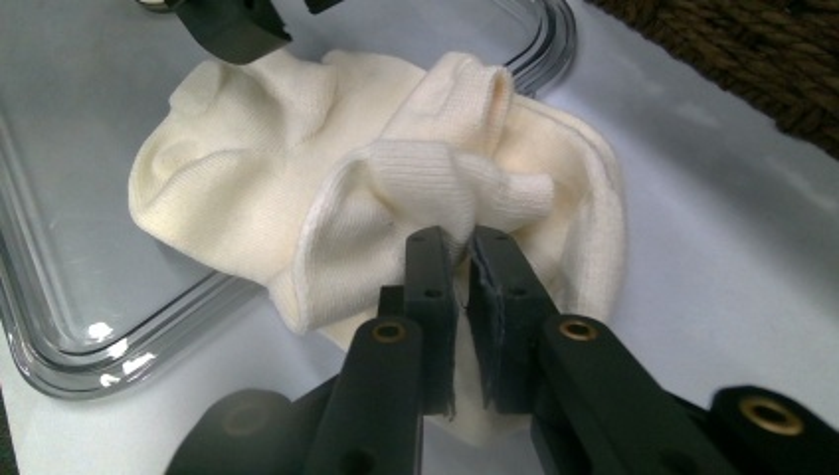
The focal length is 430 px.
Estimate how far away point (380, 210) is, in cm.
8.9
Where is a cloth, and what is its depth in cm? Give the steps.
Pixel: (307, 159)
Edges: (129, 199), (620, 199)
Apparent span = 620 - 129 = 491 px
True span ≈ 11.2 cm
Distance = focal length * true span / apparent span = 430 * 11.2 / 491 = 9.8 cm
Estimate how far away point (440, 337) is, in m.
0.07
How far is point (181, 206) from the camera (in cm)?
9.8
